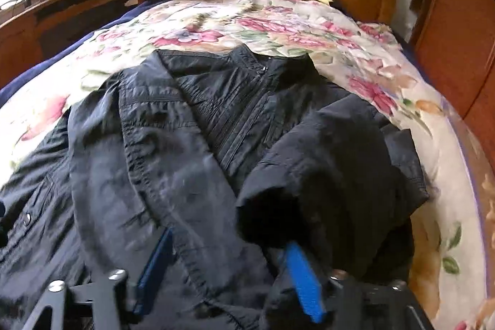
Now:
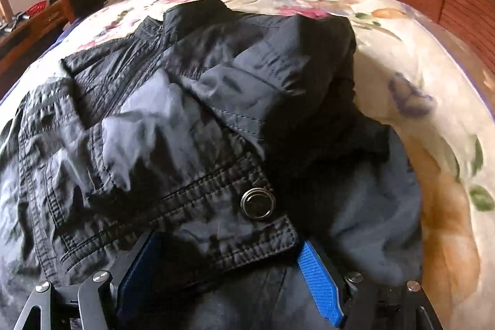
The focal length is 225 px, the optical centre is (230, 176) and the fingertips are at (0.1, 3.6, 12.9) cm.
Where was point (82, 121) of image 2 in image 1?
[204, 135]
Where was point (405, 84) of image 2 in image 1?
[423, 175]
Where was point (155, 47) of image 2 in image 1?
[257, 84]
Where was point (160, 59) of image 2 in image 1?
[267, 103]
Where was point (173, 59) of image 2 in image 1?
[279, 108]
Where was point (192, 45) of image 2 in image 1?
[292, 100]
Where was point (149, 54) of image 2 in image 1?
[252, 90]
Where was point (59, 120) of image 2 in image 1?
[174, 123]
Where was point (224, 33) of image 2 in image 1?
[315, 99]
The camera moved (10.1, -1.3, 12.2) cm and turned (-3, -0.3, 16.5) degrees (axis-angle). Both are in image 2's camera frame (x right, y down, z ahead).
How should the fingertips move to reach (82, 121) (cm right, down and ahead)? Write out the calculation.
Same point in image 1: (204, 135)
Lens distortion: too large to triangulate
Depth by eye ≈ 19.1 cm
Right of the camera ≈ -15.3 cm
Down from the camera ≈ -5.7 cm
Offset = (right, down, depth) - fingertips = (-15.3, -5.7, 19.1) - (0.1, 3.6, 12.9) = (-15.4, -9.3, 6.2) cm
Would closing now pinch that exact spot? no
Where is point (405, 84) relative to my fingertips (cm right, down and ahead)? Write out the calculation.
Same point in image 1: (423, 175)
Lens distortion: too large to triangulate
Depth by eye ≈ 19.0 cm
Right of the camera ≈ 21.1 cm
Down from the camera ≈ -11.1 cm
Offset = (right, down, depth) - fingertips = (21.1, -11.1, 19.0) - (0.1, 3.6, 12.9) = (21.0, -14.7, 6.1) cm
Would closing now pinch that exact spot? no
